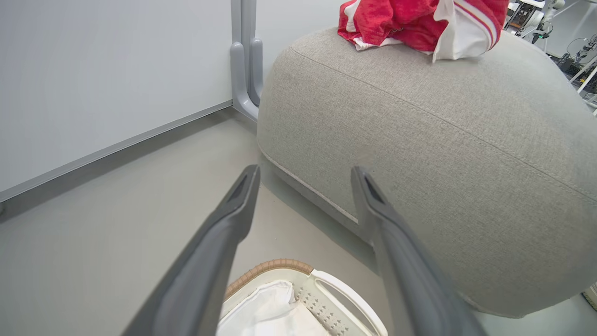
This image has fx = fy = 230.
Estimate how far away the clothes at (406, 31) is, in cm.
33.5
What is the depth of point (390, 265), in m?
0.07
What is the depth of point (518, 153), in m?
0.25
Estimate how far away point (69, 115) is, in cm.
38.2
